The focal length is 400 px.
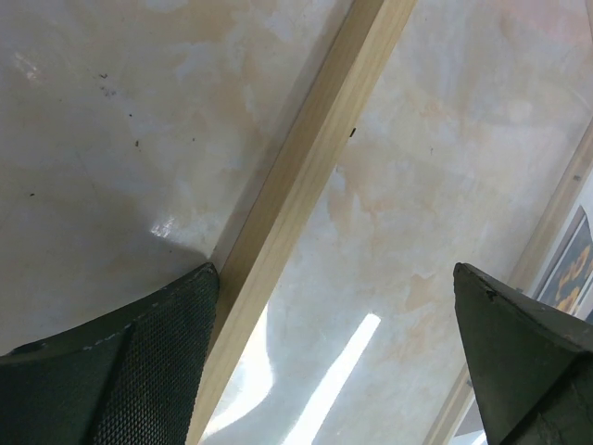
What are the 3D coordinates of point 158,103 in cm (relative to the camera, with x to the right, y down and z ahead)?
(-4.0, -3.5, 12.2)

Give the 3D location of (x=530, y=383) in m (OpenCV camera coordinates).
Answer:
(0.053, 0.036, 0.085)

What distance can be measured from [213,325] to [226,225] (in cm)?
3.8

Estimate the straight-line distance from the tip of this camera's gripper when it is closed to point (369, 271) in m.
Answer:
0.075

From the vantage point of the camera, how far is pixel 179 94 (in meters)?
0.124

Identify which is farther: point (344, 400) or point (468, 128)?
point (344, 400)

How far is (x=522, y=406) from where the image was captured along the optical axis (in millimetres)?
89

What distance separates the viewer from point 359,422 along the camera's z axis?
0.280 metres

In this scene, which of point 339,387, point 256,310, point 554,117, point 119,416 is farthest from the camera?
point 554,117

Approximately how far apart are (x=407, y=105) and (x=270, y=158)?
0.079m

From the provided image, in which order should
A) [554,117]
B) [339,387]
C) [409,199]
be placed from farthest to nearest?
[554,117]
[339,387]
[409,199]

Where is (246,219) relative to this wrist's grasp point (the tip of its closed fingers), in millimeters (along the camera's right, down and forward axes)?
(-34, -21, 8)

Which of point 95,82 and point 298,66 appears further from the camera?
point 298,66

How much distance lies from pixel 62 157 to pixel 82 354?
0.203 ft

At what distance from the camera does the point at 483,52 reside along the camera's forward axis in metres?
0.210

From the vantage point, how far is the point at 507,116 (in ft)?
0.826

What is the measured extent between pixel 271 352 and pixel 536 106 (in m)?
0.248

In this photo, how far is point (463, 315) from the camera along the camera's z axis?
0.130 m

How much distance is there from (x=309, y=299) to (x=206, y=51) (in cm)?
12.0

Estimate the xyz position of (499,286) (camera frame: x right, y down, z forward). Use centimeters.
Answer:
(6.0, 1.9, 11.3)

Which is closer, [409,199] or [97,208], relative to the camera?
[97,208]

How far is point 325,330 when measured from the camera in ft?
0.702

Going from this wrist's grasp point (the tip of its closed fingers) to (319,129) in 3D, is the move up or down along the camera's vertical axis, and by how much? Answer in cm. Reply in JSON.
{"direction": "up", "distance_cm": 5.4}

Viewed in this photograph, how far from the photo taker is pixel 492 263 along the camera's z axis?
1.074ft

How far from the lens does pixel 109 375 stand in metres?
0.080

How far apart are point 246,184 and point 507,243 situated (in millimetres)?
273

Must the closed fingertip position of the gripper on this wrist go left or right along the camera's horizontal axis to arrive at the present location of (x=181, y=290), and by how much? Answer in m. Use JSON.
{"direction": "left", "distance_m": 0.047}
